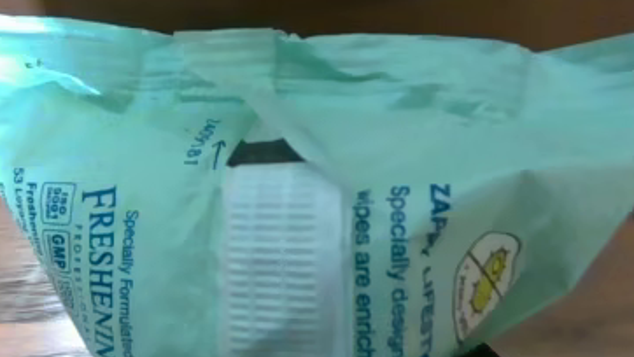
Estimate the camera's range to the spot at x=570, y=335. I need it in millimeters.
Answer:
102 millimeters
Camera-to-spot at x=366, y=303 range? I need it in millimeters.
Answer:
64 millimeters
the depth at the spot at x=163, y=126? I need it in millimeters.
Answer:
72 millimeters
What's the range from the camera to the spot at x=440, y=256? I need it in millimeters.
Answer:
66 millimeters
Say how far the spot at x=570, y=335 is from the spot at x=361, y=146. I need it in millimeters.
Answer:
61 millimeters
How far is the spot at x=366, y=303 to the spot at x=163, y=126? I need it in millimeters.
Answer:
33 millimeters
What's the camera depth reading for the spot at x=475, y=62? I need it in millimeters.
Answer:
77 millimeters
